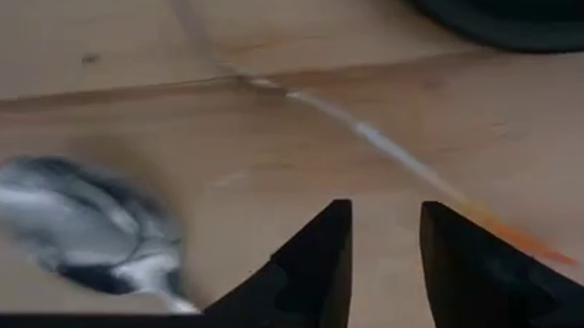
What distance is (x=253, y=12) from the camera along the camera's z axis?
155 mm

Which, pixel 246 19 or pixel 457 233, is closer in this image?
pixel 457 233

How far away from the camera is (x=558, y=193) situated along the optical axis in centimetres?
17.3

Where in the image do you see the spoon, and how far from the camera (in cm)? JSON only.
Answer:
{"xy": [82, 226], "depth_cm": 16.3}

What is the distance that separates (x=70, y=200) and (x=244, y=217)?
5.6 centimetres

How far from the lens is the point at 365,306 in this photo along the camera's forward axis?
0.180 metres

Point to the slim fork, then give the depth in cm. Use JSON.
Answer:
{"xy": [390, 149], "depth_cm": 16.7}

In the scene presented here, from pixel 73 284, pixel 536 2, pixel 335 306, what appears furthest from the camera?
pixel 73 284

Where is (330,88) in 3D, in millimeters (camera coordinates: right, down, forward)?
(14, -26, 161)

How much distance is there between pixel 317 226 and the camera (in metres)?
0.088

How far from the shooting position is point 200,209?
0.169 meters

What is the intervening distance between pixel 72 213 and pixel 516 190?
156 millimetres

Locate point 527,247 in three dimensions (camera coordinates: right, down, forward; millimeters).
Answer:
(93, 33, 178)

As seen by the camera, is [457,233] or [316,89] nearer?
[457,233]

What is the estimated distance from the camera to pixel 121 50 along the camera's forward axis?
157 millimetres

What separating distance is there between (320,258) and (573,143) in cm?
14.1

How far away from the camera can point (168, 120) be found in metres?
0.162

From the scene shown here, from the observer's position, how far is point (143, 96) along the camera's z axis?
16.0 cm
